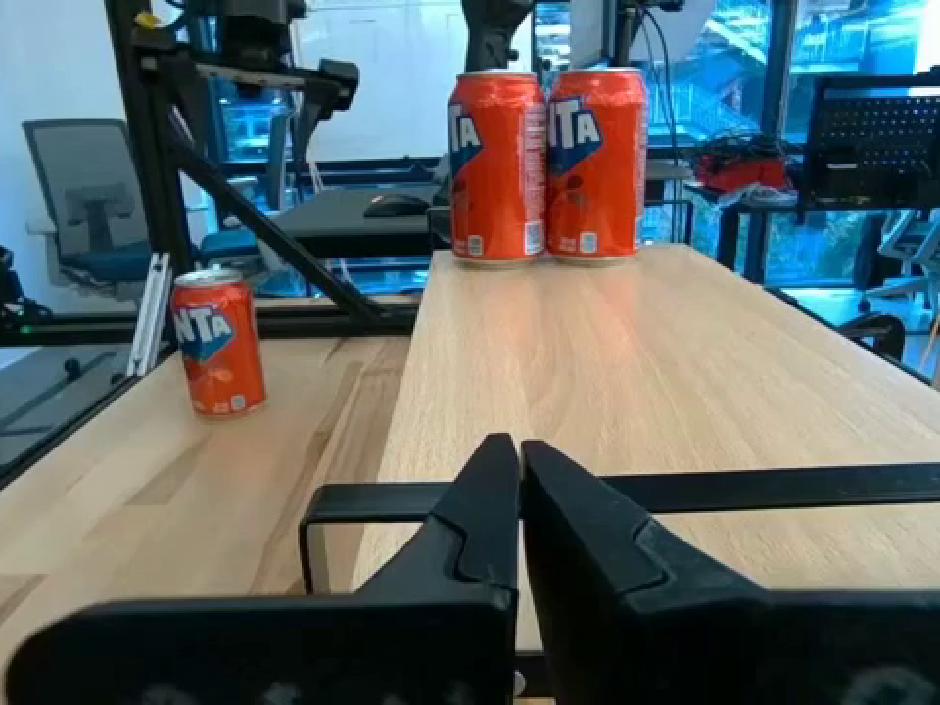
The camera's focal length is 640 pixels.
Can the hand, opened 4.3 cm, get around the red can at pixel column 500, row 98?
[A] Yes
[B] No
B
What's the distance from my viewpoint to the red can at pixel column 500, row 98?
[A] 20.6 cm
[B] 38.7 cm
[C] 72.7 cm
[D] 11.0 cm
B
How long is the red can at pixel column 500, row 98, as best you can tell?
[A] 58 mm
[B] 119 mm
B
